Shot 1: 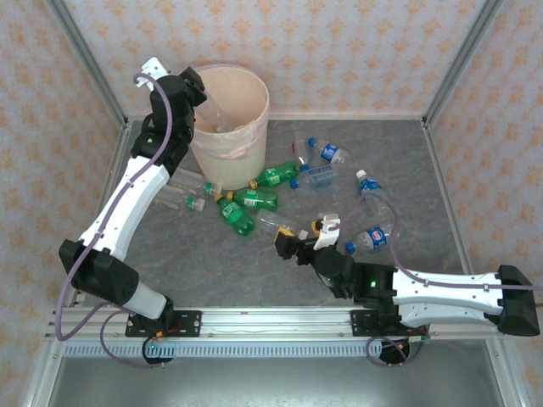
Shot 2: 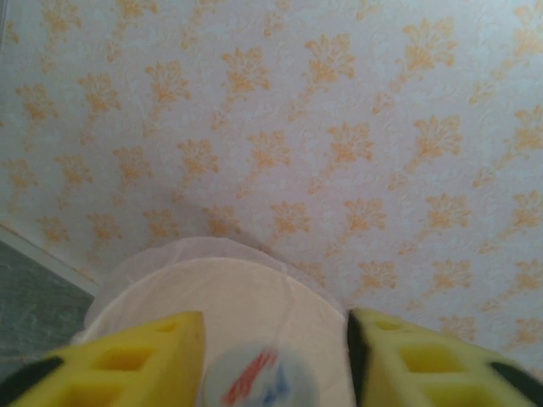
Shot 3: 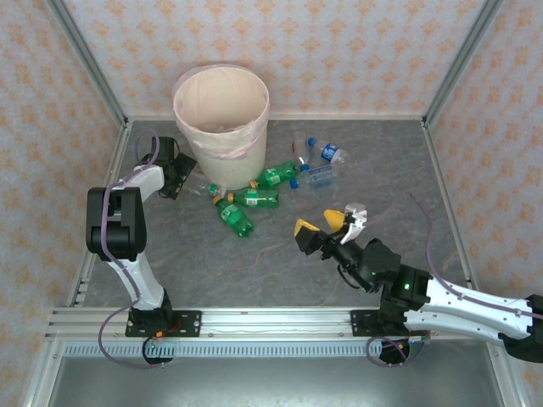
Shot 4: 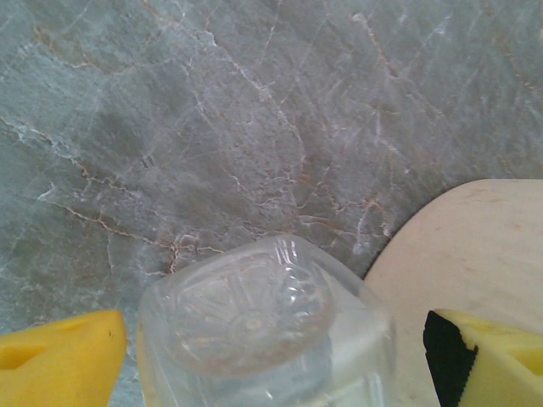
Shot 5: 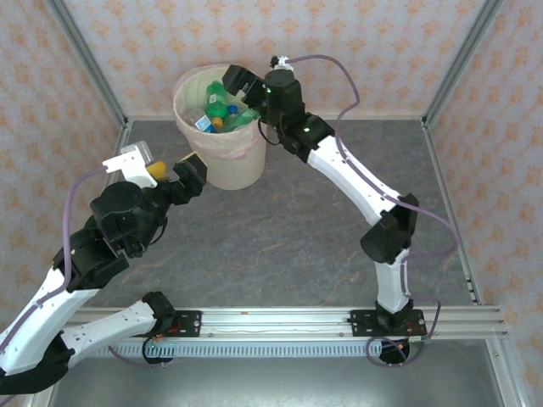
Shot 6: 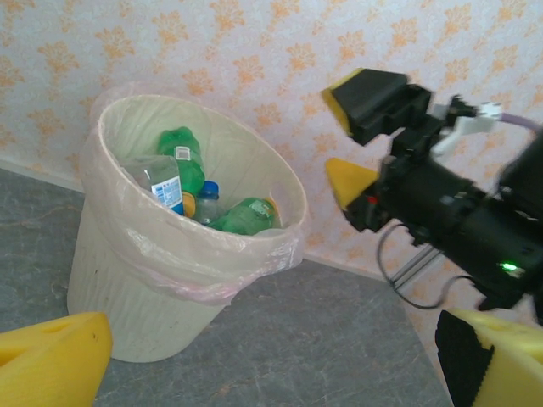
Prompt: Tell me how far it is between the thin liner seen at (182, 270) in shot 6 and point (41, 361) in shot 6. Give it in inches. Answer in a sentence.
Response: My estimate is 10.2 inches.

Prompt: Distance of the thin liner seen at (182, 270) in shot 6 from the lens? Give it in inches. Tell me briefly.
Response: 12.7 inches.

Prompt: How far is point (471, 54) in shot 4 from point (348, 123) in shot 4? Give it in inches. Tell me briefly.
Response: Approximately 3.6 inches.

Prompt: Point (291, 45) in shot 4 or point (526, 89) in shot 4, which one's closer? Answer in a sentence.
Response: It's point (291, 45) in shot 4.

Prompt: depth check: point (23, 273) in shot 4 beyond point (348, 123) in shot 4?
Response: no

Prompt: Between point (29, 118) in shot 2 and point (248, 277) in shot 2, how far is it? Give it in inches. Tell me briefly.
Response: Around 14.9 inches.

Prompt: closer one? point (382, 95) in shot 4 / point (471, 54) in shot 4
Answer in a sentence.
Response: Pretty sure it's point (382, 95) in shot 4.

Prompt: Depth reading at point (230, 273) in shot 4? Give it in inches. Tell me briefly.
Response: Close to 4.9 inches.

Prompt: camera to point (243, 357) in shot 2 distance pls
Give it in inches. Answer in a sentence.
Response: The camera is 14.2 inches from point (243, 357) in shot 2.

